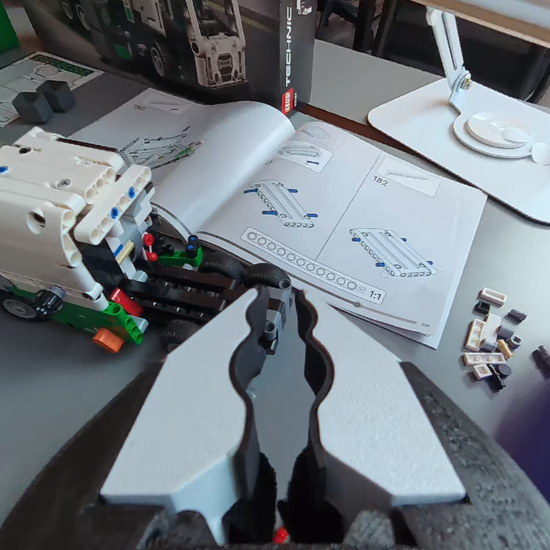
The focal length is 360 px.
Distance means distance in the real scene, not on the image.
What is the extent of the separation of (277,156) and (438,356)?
214 mm

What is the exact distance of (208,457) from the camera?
65 millimetres

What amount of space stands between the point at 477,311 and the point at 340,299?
94 millimetres

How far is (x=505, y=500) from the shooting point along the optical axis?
56 millimetres

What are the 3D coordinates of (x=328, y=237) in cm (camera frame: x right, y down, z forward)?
(4.2, -2.5, 27.9)

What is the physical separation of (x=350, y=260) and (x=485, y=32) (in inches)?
46.15

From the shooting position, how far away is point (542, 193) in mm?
317

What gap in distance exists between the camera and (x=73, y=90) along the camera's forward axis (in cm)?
45.1

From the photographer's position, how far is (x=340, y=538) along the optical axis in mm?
147

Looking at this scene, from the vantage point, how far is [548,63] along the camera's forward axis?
3.668 ft

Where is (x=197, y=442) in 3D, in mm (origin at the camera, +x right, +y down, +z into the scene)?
(-16, 35, 69)

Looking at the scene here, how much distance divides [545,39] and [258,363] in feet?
0.880

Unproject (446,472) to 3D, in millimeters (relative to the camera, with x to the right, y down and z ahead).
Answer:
(33, 38, 61)

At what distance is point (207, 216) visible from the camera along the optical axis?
29.2cm

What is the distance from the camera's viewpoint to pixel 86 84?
46.1 centimetres

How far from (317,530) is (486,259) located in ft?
0.745

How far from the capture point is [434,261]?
0.879 feet
